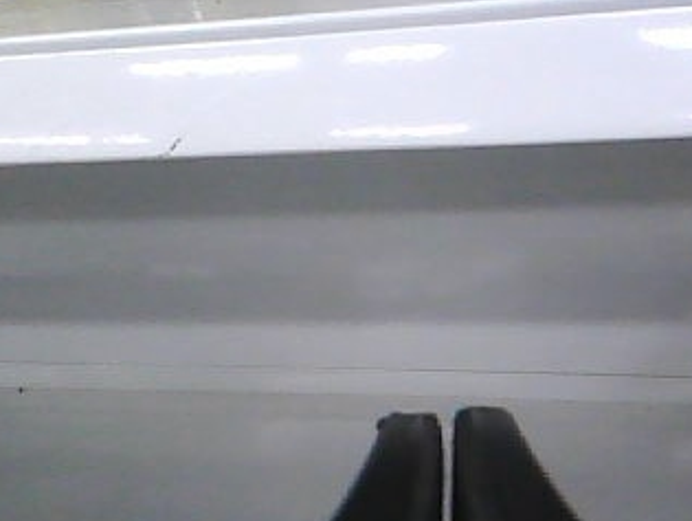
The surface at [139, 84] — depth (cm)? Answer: 28 cm
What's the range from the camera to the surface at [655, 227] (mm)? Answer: 603 mm
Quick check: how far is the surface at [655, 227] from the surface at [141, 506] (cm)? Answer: 33 cm
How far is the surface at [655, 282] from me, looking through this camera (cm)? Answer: 62 cm
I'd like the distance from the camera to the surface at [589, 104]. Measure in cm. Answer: 24 cm
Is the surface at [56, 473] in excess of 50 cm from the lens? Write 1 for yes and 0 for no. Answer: 1
